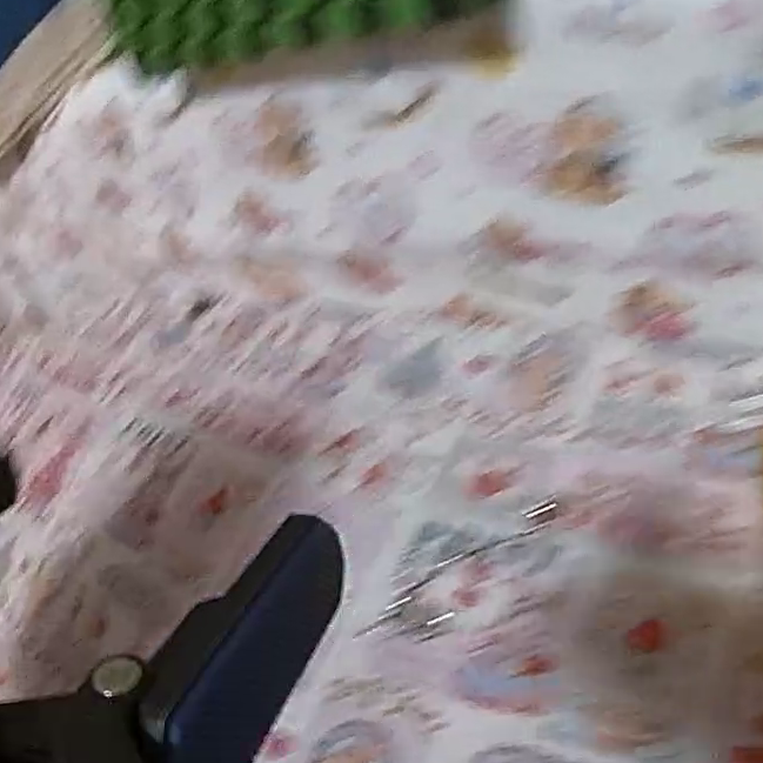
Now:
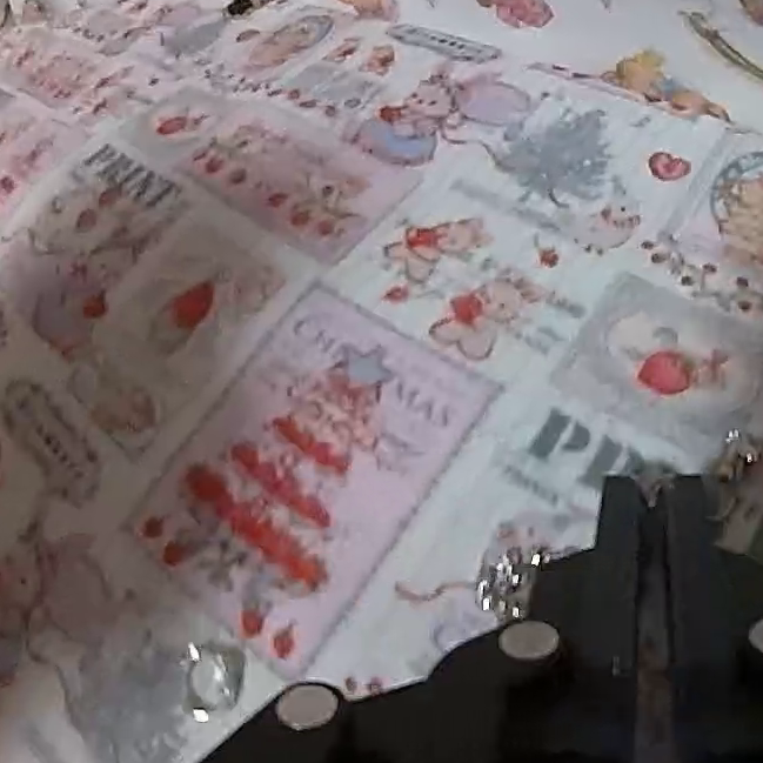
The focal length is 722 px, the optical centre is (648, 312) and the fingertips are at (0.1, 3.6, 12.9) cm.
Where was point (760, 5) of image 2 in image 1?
[505, 249]
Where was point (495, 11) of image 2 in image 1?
[367, 286]
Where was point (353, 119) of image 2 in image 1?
[290, 376]
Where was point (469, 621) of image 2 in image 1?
[389, 639]
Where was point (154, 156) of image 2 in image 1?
[168, 421]
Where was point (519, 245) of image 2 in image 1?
[398, 432]
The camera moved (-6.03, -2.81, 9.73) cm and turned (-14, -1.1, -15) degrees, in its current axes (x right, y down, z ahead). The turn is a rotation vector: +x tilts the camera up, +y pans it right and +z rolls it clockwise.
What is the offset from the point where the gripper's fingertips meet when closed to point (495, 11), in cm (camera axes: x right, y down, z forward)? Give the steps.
Match in image 1: (367, 286)
Lens distortion: too large to triangulate
Estimated depth ≈ 20.3 cm
Right of the camera ≈ -4.7 cm
Down from the camera ≈ -9.2 cm
From the fingertips = (right, down, depth) - fingertips = (-4.7, -9.2, 20.3) - (0.1, 3.6, 12.9) = (-4.8, -12.8, 7.4) cm
Between the fingers? no
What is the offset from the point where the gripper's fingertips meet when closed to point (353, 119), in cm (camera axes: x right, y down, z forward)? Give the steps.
Match in image 1: (290, 376)
Lens distortion: too large to triangulate
Estimated depth ≈ 18.9 cm
Right of the camera ≈ -8.4 cm
Down from the camera ≈ -5.5 cm
From the fingertips = (right, down, depth) - fingertips = (-8.4, -5.5, 18.9) - (0.1, 3.6, 12.9) = (-8.5, -9.1, 6.0) cm
Between the fingers? no
